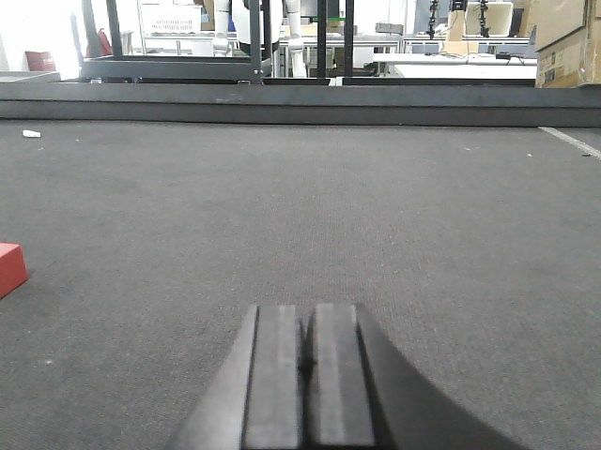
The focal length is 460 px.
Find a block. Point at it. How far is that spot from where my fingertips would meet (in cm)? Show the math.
Where the fingertips would meet: at (300, 325), depth: about 12.0 cm
Block: at (15, 262), depth: about 40.7 cm
Ahead = object depth - fingertip depth = 40.7 - 12.0 = 28.7 cm
Right of the fingertips: about -24.8 cm
Down from the fingertips: about 1.7 cm
Total distance = sqrt(ahead^2 + right^2 + down^2) = sqrt(28.7^2 + (-24.8)^2 + 1.7^2) = 38.0 cm
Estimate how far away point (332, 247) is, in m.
0.482
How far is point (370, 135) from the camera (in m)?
0.912
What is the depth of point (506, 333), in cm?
35.1
